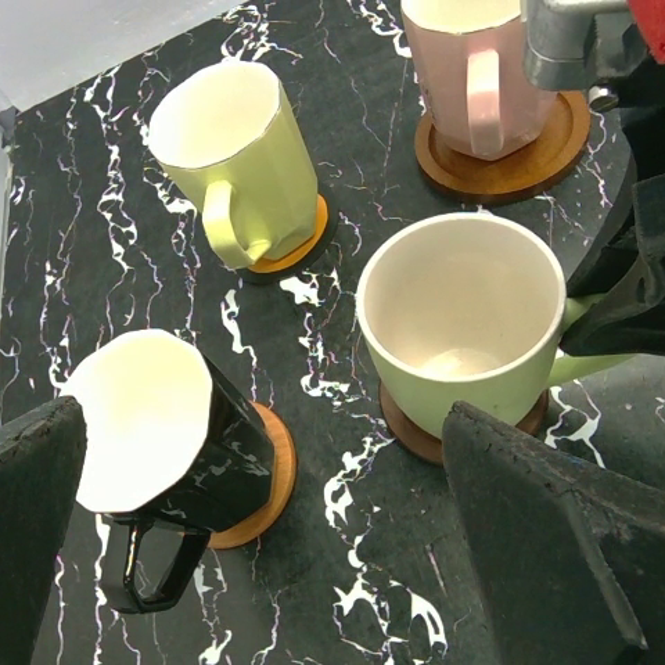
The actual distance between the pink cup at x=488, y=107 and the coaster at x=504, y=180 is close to 0.10 metres.
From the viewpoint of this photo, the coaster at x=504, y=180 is 0.37 metres away.
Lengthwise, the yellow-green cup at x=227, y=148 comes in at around 0.12 metres.
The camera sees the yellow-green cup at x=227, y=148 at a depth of 0.33 metres.
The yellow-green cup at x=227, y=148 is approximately 0.08 metres in width.
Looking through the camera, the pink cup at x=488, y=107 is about 0.29 metres away.
